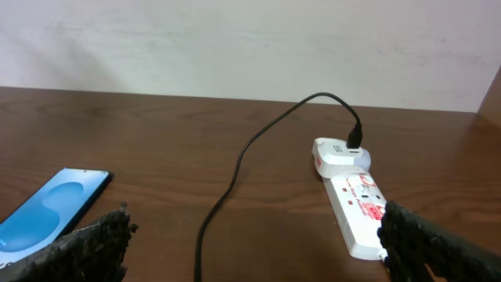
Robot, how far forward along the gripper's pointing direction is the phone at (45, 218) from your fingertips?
14.5 centimetres
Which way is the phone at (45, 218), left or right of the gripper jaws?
left
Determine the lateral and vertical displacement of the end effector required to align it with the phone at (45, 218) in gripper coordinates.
left 22.6 centimetres, down 12.4 centimetres
